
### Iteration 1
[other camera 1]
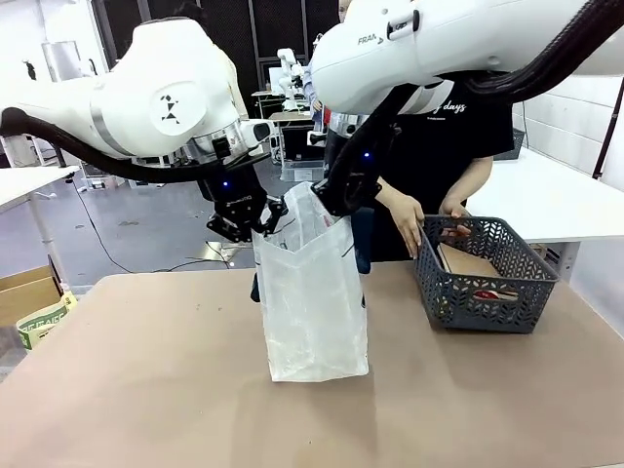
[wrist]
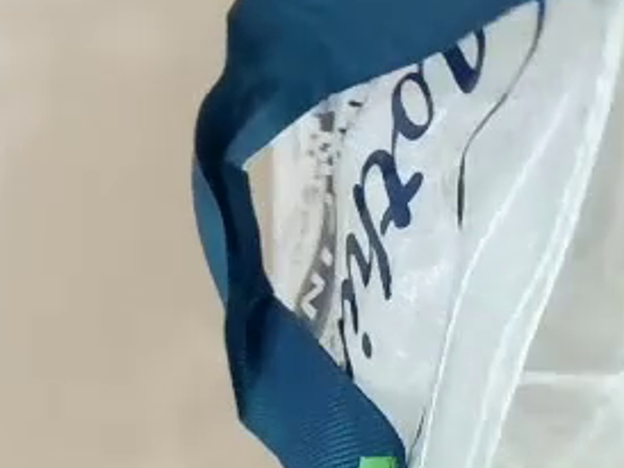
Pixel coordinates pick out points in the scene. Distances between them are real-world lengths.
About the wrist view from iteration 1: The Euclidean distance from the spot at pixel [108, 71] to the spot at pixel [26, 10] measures 4.7 cm.
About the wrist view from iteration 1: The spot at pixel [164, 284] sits 37.4 cm from the camera.

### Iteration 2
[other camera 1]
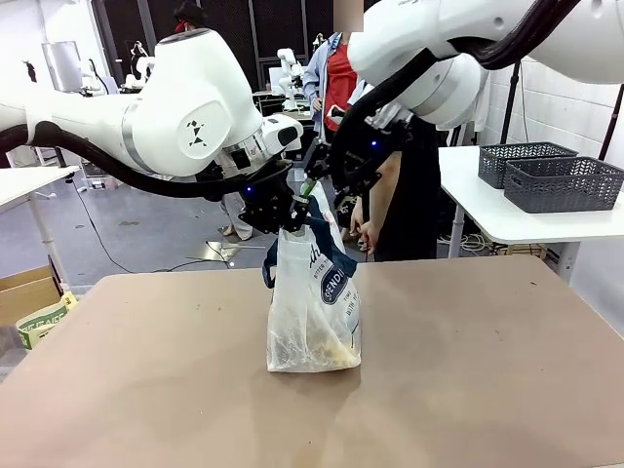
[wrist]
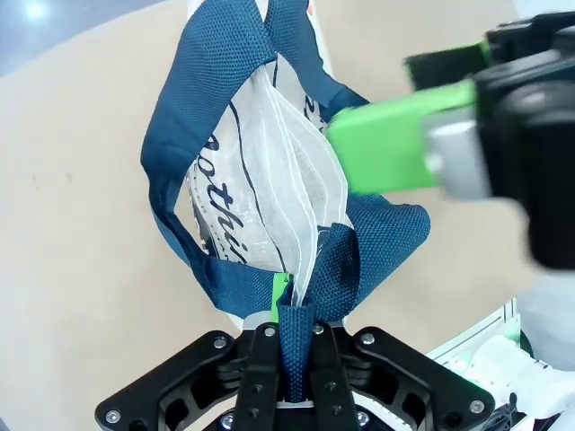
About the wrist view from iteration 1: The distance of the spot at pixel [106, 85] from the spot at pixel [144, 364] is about 13.0 cm.
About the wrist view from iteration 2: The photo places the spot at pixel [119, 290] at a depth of 36.4 cm.
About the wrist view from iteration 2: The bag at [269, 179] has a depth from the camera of 12.0 cm.
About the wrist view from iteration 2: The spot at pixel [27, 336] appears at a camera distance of 34.2 cm.
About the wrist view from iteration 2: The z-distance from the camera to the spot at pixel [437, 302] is 43.8 cm.
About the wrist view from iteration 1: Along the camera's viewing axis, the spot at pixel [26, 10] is 34.4 cm out.
